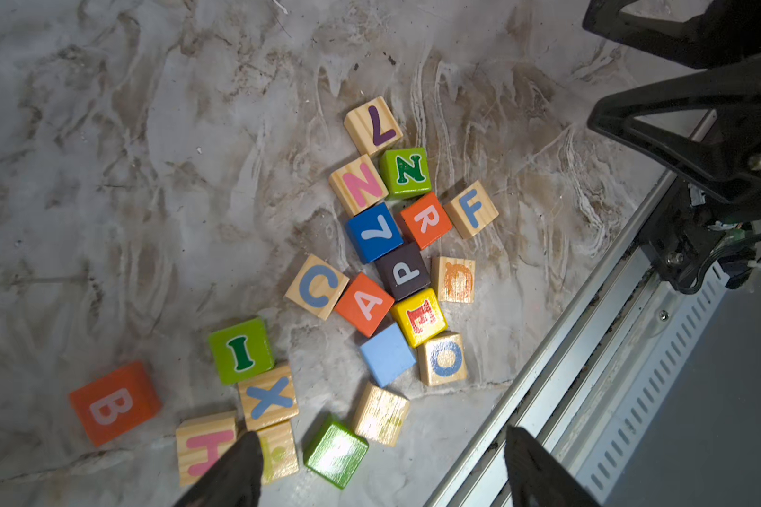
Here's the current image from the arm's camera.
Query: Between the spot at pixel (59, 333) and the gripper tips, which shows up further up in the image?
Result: The spot at pixel (59, 333) is further up in the image.
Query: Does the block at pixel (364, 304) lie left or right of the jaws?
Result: Left for the block at pixel (364, 304).
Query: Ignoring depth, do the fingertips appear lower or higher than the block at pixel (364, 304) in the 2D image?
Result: The fingertips are lower in the 2D image.
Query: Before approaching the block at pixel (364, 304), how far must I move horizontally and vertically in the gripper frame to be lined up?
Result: It's 0.015 m to the left and 0.028 m down in the gripper's frame.
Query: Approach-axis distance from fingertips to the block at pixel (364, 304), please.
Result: About 0.113 m, forward only.
